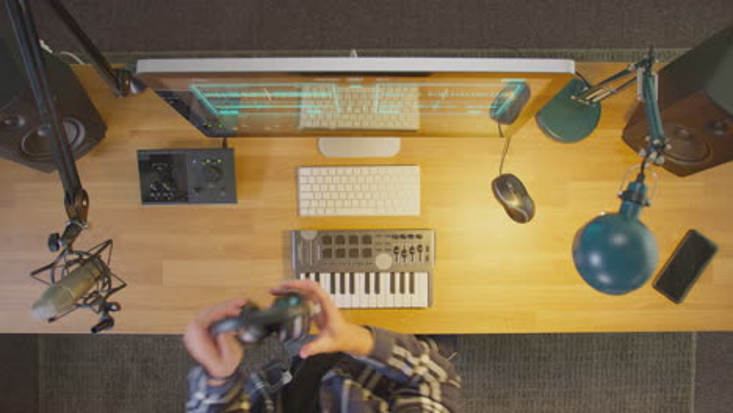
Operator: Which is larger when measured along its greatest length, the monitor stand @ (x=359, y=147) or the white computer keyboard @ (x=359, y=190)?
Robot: It'd be the white computer keyboard.
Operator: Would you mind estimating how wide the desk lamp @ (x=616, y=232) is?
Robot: roughly 19.7 cm
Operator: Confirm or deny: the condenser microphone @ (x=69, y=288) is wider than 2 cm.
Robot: Yes
